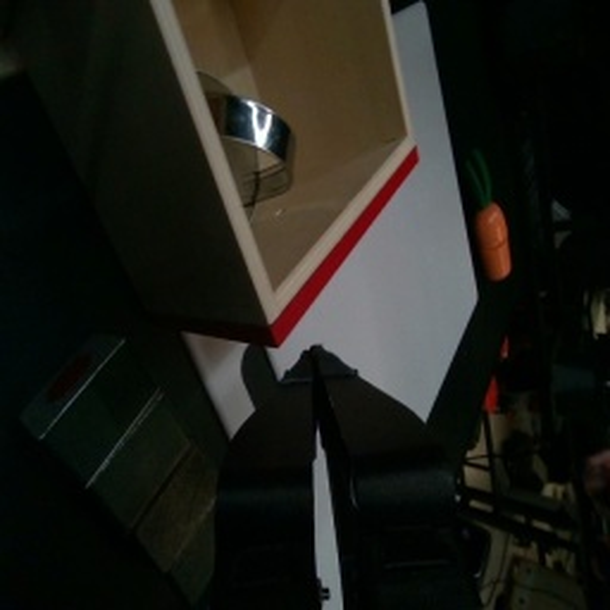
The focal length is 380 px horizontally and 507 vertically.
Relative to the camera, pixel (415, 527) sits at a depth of 7.1 cm.
